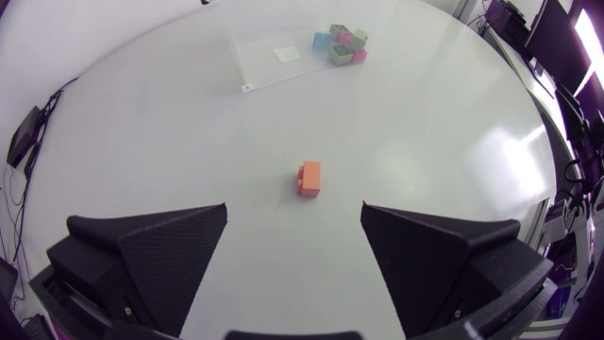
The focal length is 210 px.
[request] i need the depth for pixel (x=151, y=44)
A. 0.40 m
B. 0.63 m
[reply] A
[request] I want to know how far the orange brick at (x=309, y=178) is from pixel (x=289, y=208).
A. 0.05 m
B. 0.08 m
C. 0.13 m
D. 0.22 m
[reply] A
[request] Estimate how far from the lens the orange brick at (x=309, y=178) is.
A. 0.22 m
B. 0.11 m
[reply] A
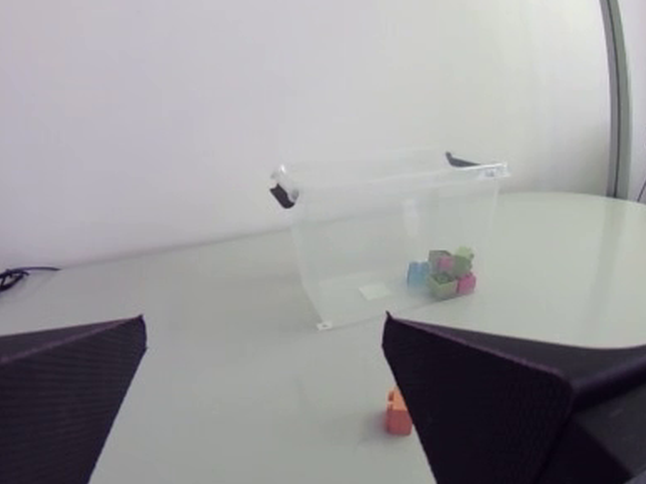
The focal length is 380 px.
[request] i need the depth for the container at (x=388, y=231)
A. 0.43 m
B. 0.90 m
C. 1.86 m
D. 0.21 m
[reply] A
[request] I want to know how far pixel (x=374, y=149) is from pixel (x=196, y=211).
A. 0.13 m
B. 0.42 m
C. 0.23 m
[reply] B
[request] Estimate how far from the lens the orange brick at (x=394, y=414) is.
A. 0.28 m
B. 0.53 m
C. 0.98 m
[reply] A
